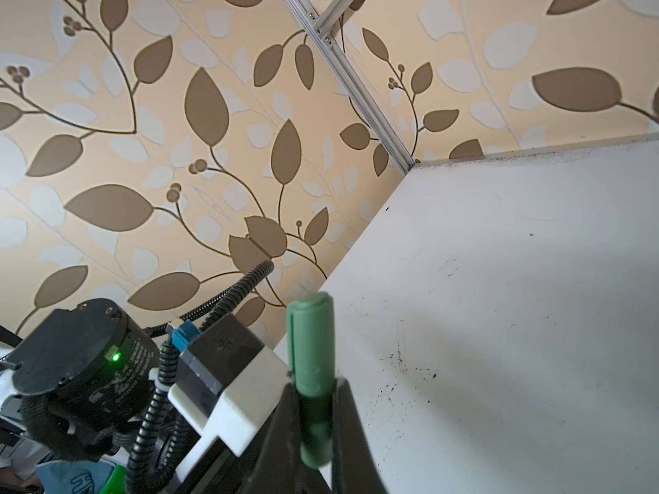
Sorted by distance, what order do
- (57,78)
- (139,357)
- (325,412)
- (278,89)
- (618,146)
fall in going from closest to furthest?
(325,412), (139,357), (618,146), (57,78), (278,89)

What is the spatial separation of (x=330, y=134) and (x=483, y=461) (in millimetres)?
699

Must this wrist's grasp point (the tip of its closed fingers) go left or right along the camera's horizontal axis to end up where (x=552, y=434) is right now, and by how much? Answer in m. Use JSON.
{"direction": "right", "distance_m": 0.222}

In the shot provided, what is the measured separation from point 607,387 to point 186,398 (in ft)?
1.213

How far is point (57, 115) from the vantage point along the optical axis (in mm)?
505

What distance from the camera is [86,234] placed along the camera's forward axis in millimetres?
557

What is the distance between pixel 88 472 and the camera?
2.297 feet

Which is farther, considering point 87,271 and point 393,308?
point 87,271

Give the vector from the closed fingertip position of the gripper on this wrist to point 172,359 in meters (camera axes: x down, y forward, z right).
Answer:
(0.005, 0.042, -0.073)

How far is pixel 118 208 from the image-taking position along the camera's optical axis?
0.573 m

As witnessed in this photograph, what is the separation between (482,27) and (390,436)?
0.607 m

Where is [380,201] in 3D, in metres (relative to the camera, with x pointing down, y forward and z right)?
(-0.134, 0.873, 0.158)

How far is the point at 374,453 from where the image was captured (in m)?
0.385

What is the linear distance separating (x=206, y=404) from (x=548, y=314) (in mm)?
395

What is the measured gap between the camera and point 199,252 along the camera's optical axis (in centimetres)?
66.1

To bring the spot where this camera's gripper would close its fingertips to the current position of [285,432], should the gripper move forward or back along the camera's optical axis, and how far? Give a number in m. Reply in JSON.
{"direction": "back", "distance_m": 0.022}

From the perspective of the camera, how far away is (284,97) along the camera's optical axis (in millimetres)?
690

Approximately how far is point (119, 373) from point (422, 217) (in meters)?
0.595

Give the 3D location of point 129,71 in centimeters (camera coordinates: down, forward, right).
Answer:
(-34.2, 54.3, -41.8)

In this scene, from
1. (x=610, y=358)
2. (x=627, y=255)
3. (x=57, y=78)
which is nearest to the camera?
(x=610, y=358)

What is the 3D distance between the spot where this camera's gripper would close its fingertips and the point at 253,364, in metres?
0.041

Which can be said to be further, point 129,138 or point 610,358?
point 129,138

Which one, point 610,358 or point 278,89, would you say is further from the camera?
point 278,89

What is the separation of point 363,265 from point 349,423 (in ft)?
1.984

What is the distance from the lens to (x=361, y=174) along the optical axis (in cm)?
82.7

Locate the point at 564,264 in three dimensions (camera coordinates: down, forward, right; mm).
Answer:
(20, 378, 303)

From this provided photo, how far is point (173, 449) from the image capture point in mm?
166
